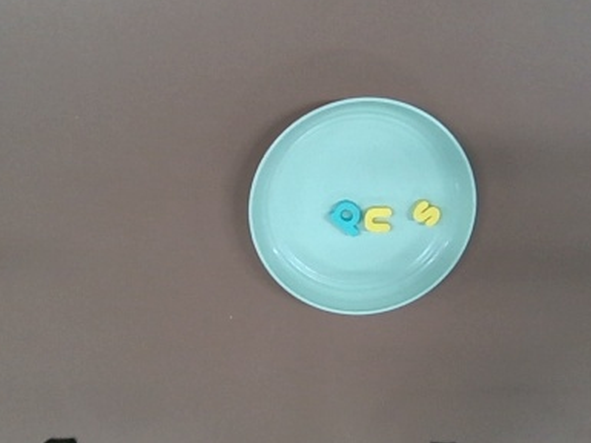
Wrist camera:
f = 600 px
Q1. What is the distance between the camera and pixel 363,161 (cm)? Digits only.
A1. 52.3

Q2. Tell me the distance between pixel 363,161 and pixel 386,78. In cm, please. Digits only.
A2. 7.3

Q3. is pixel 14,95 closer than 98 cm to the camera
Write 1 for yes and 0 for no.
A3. 1

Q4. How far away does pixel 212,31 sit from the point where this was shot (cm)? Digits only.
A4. 49.2

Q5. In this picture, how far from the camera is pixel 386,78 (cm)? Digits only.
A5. 50.6

